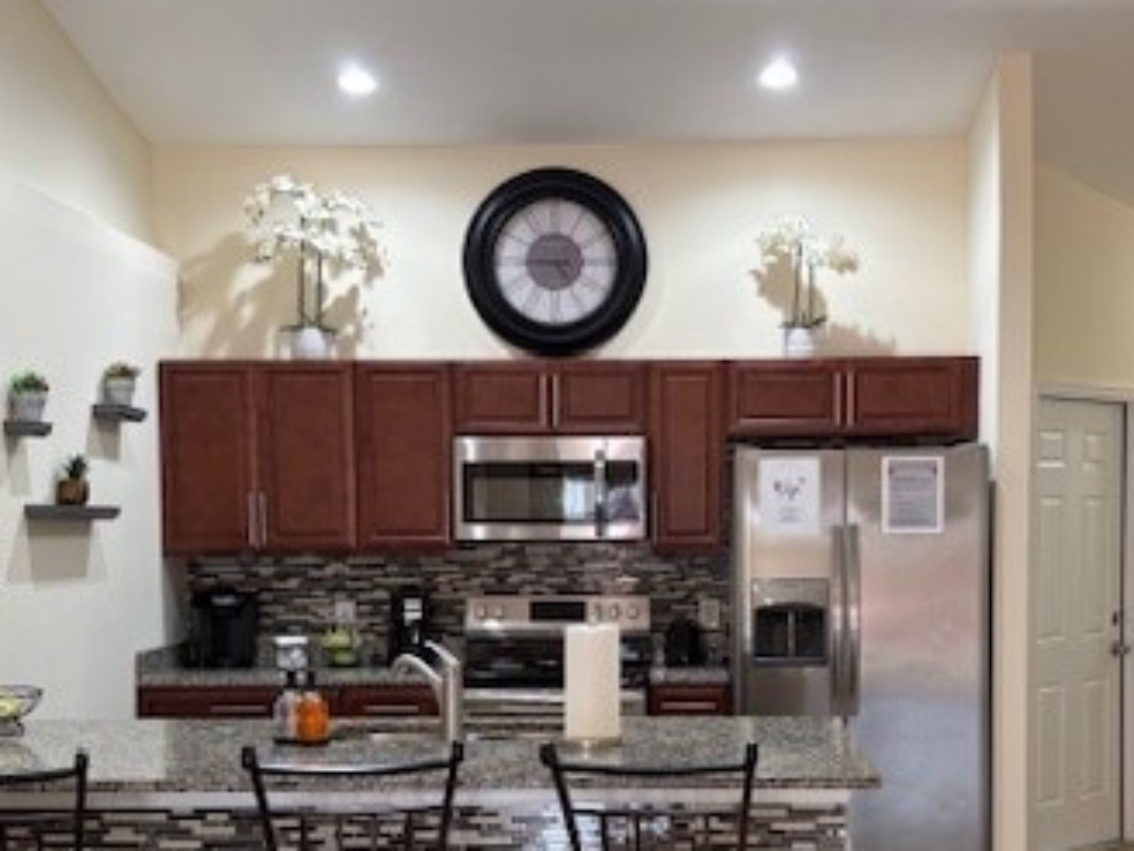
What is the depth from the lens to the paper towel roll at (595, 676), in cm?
367.4
